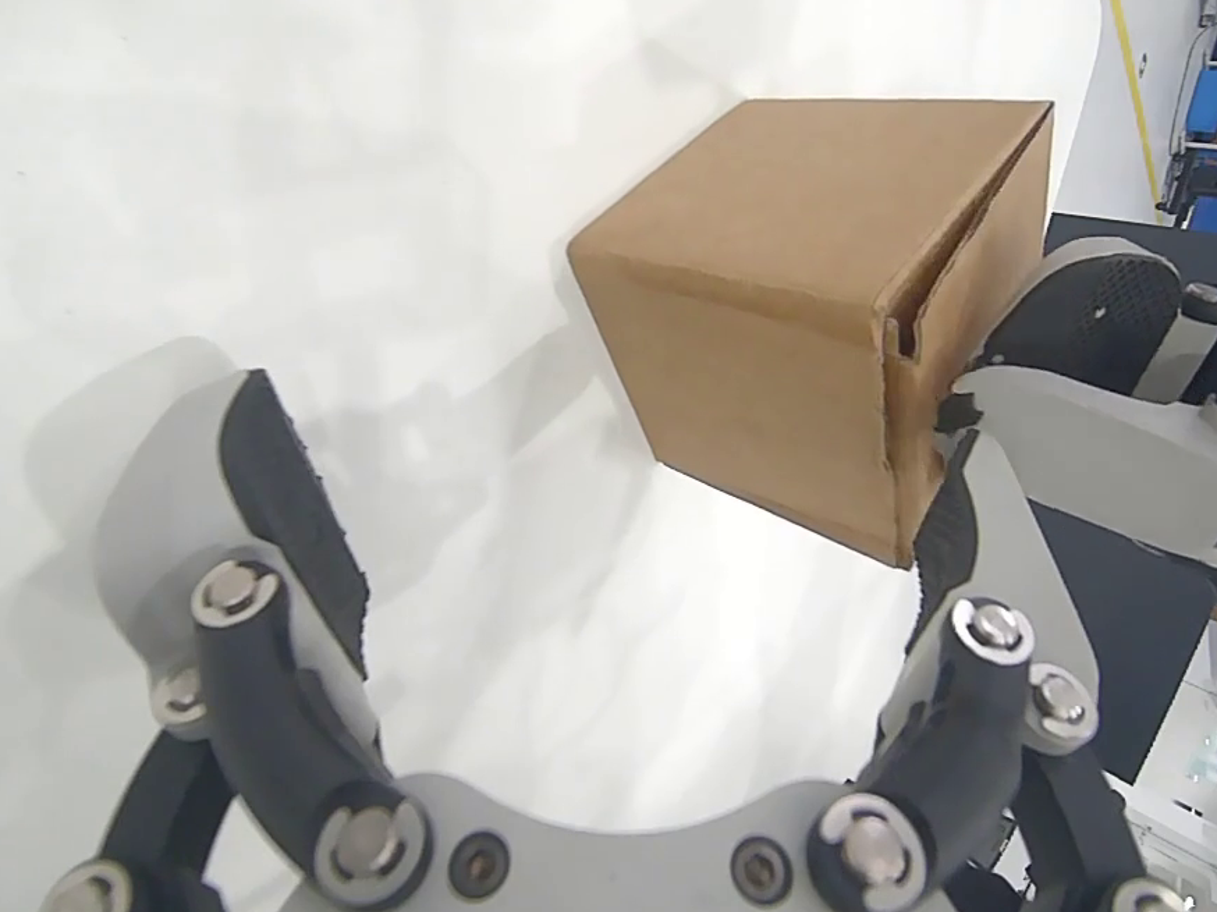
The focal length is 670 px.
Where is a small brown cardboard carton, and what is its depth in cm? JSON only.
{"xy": [783, 313], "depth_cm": 11.8}
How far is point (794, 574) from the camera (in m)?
0.319
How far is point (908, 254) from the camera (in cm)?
11.1
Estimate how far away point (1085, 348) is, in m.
0.126
